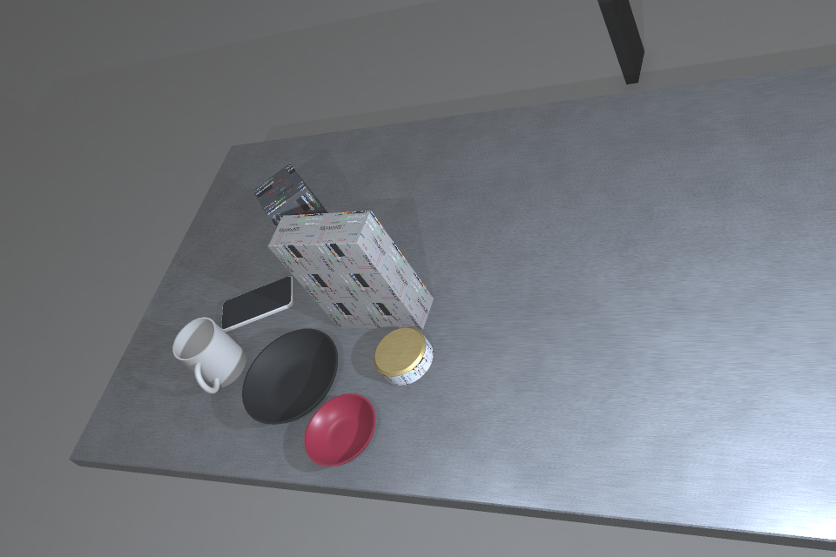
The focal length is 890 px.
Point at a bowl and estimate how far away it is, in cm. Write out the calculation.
Position in the image: (340, 430)
Endpoints: (311, 459), (369, 401)
Apparent size = sqrt((369 - 311)**2 + (459 - 401)**2) = 82 px
True size ~ 11.6 cm
Distance from the camera = focal length * true size / apparent size = 890 * 11.6 / 82 = 125.9 cm
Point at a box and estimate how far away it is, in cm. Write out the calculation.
Position in the image: (352, 270)
Endpoints: (307, 214), (405, 327)
Apparent size = sqrt((405 - 307)**2 + (327 - 214)**2) = 150 px
True size ~ 23.1 cm
Distance from the camera = focal length * true size / apparent size = 890 * 23.1 / 150 = 137.1 cm
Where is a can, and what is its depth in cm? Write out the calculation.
Position in the image: (403, 356)
Endpoints: (381, 374), (426, 338)
Apparent size = sqrt((426 - 381)**2 + (374 - 338)**2) = 58 px
True size ~ 8.2 cm
Distance from the camera = focal length * true size / apparent size = 890 * 8.2 / 58 = 125.8 cm
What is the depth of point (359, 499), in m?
1.99
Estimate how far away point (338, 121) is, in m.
2.93
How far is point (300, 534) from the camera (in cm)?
200.4
